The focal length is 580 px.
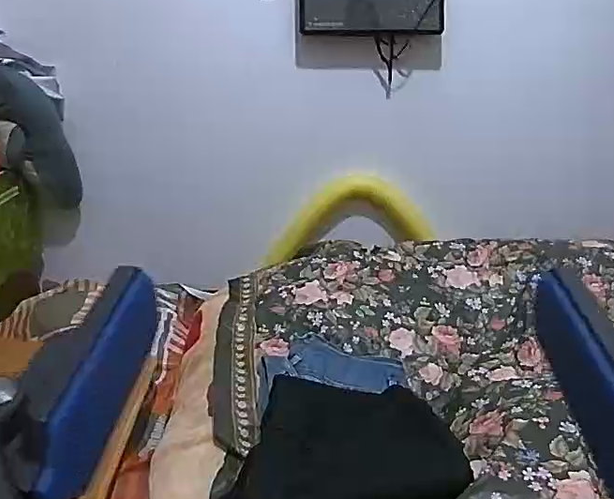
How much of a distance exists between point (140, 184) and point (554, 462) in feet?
4.850

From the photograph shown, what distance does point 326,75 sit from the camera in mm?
1594

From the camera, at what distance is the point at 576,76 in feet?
5.166

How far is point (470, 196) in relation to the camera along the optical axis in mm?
1723

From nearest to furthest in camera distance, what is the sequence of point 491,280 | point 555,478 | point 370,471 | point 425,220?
point 555,478
point 370,471
point 491,280
point 425,220

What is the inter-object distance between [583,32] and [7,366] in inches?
67.50

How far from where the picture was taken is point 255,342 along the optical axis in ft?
2.857

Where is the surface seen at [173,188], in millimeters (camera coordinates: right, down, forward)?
(-407, -178, 1727)

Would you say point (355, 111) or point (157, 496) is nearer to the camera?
point (157, 496)

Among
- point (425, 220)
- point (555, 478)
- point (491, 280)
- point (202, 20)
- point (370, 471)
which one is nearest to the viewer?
point (555, 478)

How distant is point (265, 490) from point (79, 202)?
1.357 meters

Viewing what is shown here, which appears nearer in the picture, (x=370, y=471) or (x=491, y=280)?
(x=370, y=471)

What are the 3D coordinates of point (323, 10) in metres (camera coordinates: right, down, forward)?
(0.042, -0.636, 1.452)

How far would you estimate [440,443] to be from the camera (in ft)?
1.946

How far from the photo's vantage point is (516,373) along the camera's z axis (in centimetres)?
75.2

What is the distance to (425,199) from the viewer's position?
172.7 centimetres

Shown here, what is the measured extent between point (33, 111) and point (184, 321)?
0.853 metres

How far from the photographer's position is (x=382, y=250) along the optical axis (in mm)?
1050

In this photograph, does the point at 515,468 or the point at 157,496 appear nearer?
the point at 515,468

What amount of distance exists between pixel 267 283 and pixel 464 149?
3.008 ft

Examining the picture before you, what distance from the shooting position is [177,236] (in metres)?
1.784

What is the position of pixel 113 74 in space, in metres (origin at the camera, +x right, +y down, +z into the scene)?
(-0.585, -0.500, 1.601)

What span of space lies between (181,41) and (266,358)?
111.1 centimetres
